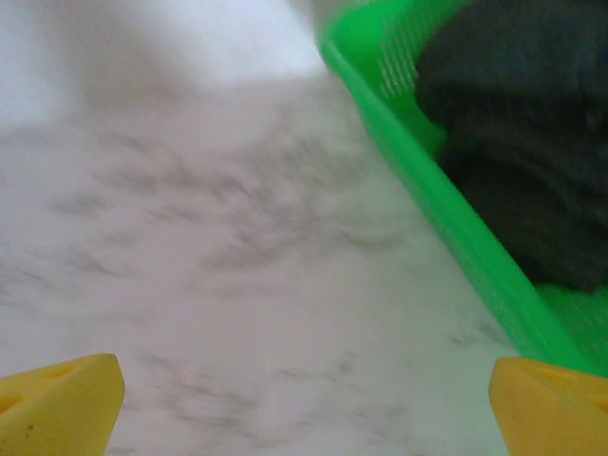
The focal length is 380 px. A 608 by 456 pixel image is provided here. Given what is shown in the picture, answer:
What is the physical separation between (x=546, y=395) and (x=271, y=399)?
0.19 m

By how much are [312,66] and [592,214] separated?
336mm

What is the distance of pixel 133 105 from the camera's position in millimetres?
465

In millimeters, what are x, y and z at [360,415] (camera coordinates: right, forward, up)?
(34, 222, -110)

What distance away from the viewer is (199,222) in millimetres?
332

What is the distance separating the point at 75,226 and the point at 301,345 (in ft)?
0.83

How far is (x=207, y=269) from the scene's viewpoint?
0.990 feet

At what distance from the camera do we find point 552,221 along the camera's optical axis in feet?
0.74

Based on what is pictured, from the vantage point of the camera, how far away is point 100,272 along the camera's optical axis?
0.32 m

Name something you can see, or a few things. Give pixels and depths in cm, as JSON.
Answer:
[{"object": "green basket", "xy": [427, 199], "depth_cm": 19.8}, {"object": "crumpled dark shirt", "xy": [513, 123], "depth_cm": 25.4}]

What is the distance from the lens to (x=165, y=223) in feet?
1.11

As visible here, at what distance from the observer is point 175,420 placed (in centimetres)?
23.6

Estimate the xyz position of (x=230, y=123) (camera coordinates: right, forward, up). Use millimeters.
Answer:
(-81, 412, 119)

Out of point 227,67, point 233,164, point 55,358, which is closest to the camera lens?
point 55,358

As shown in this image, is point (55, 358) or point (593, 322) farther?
point (55, 358)

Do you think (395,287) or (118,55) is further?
(118,55)

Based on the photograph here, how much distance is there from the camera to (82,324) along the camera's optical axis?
0.948 feet

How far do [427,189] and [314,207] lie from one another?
0.451ft
